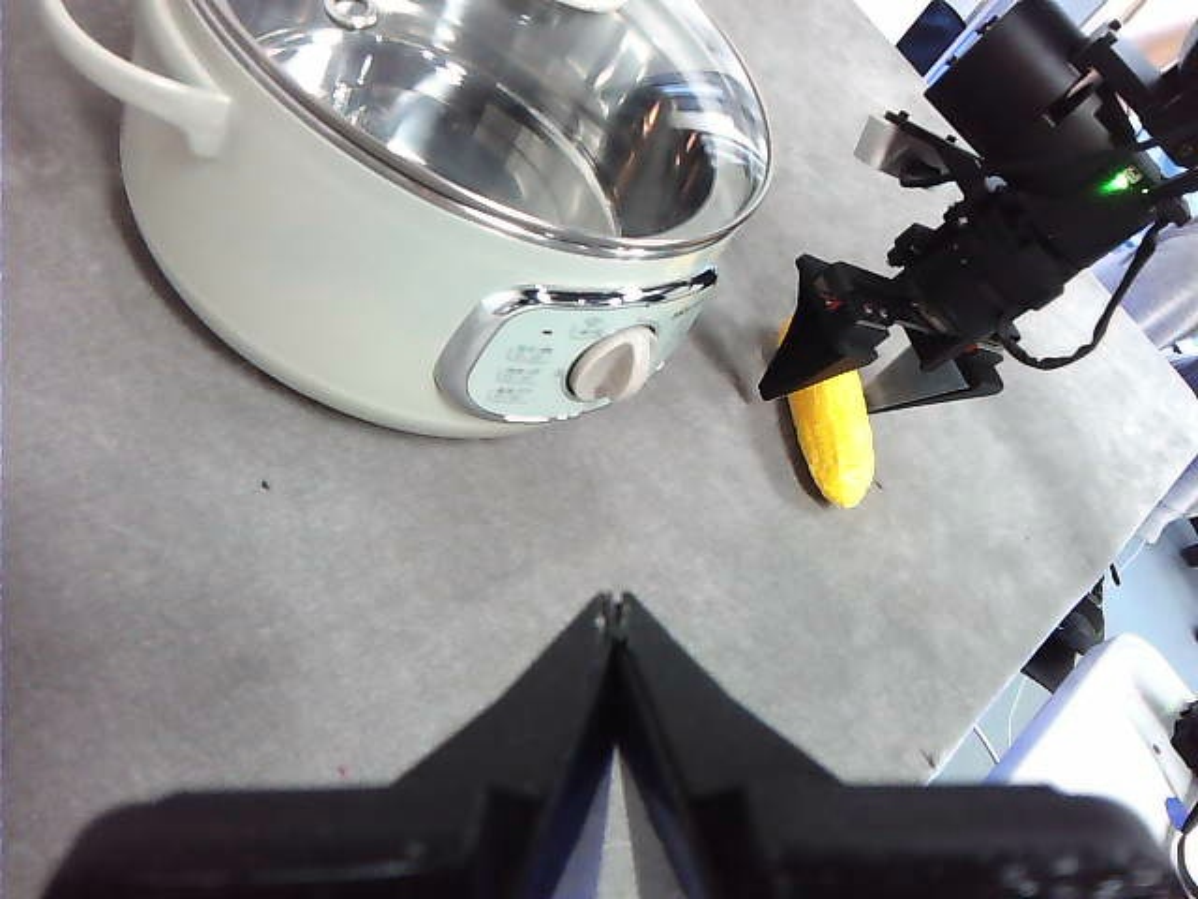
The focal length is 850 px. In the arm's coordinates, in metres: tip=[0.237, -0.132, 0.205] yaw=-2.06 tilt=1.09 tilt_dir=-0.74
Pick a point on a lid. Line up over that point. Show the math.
Lid: pixel (526, 113)
Spot straight below the gripper: (345, 883)
Error right in the image ≈ 0.011 m
Error up in the image ≈ 0.352 m
Image right, in the arm's axes = (cos(yaw), sin(yaw)) = (cos(-2.06), sin(-2.06)) = (-0.470, -0.883)
Image up, in the arm's axes = (-sin(yaw), cos(yaw)) = (0.883, -0.470)
Move = error right × image right + error up × image up = 0.011 × (-0.470, -0.883) + 0.352 × (0.883, -0.470) = (0.306, -0.175) m
New position = tip + move = (0.237, -0.132) + (0.306, -0.175) = (0.543, -0.307) m
Distance to move = √(0.306² + (-0.175)²) = 0.353 m
Already lined up (within 0.02 m)? 0.353 ≥ 0.02, so no
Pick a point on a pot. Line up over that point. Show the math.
Pot: pixel (321, 263)
Spot straight below the gripper: (345, 883)
Error right in the image ≈ -0.060 m
Error up in the image ≈ 0.163 m
Image right, in the arm's axes = (cos(yaw), sin(yaw)) = (cos(-2.06), sin(-2.06)) = (-0.470, -0.883)
Image up, in the arm's axes = (-sin(yaw), cos(yaw)) = (0.883, -0.470)
Move = error right × image right + error up × image up = -0.060 × (-0.470, -0.883) + 0.163 × (0.883, -0.470) = (0.172, -0.024) m
New position = tip + move = (0.237, -0.132) + (0.172, -0.024) = (0.409, -0.156) m
Distance to move = √(0.172² + (-0.024)²) = 0.174 m
Already lined up (within 0.02 m)? 0.174 ≥ 0.02, so no
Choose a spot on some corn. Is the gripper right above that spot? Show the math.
Corn: pixel (828, 431)
Spot straight below the gripper: (345, 883)
Error right in the image ≈ 0.211 m
Error up in the image ≈ 0.239 m
Image right, in the arm's axes = (cos(yaw), sin(yaw)) = (cos(-2.06), sin(-2.06)) = (-0.470, -0.883)
Image up, in the arm's axes = (-sin(yaw), cos(yaw)) = (0.883, -0.470)
Move = error right × image right + error up × image up = 0.211 × (-0.470, -0.883) + 0.239 × (0.883, -0.470) = (0.112, -0.299) m
New position = tip + move = (0.237, -0.132) + (0.112, -0.299) = (0.349, -0.431) m
Distance to move = √(0.112² + (-0.299)²) = 0.319 m
Lined up (within 0.02 m)? 0.319 ≥ 0.02, so no
